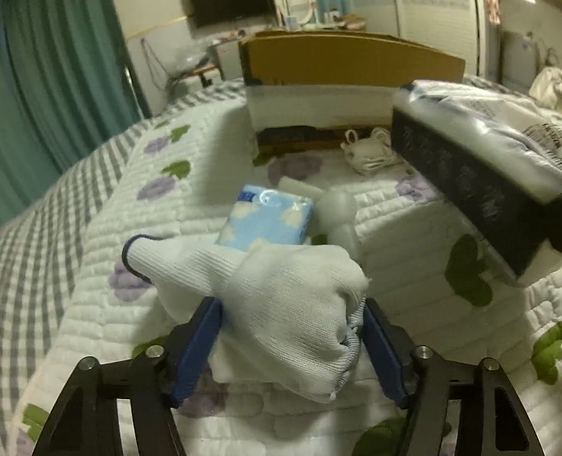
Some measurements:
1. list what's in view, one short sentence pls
A bunched white knit item held by a black gripper, a light blue packet, a white bulb-shaped object, a bundled white cord, boxes, a quilted bed cover and a teal curtain.
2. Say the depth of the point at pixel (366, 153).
7.6 inches
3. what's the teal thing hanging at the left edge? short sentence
It's a curtain.
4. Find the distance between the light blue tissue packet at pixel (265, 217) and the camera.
6.3 inches
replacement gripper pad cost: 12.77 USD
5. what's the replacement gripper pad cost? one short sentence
The replacement gripper pad costs 12.77 USD.
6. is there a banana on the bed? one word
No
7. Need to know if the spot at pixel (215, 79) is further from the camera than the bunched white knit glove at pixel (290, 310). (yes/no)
yes
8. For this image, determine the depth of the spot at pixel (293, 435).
3.7 inches
